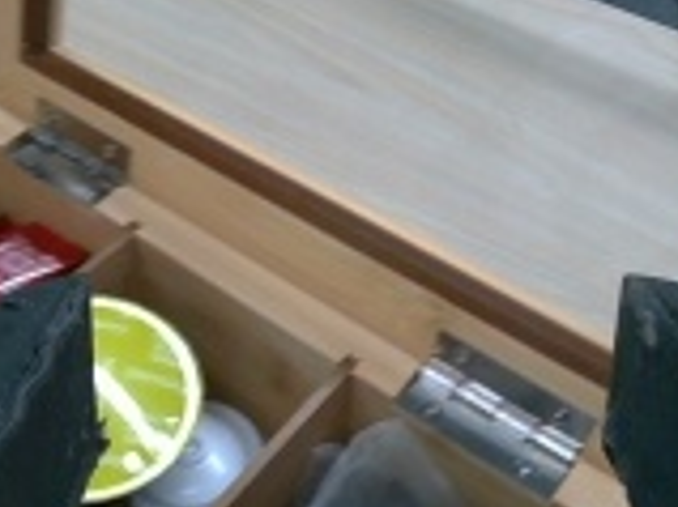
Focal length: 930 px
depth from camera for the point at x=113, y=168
9.9 in.
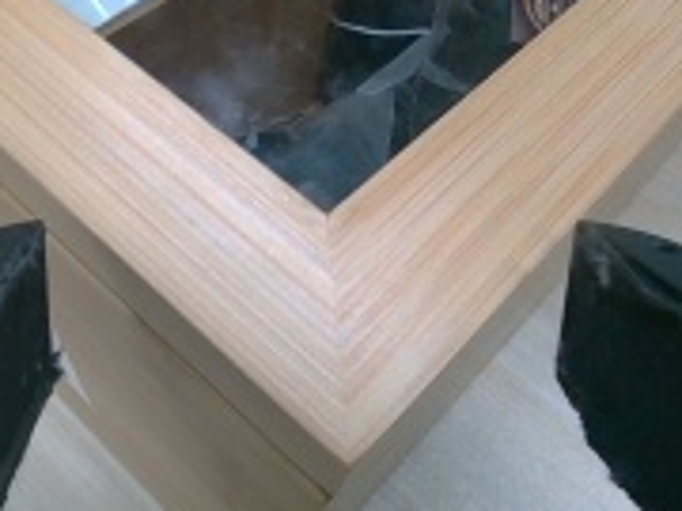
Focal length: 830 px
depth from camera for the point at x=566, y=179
4.7 in.
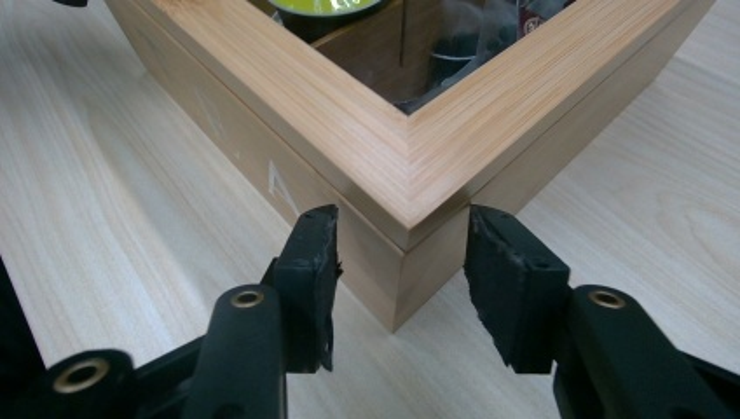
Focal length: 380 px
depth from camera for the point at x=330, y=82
4.0 in.
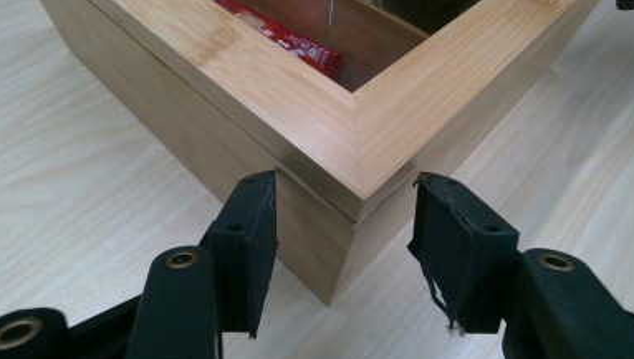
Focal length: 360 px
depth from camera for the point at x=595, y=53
10.2 in.
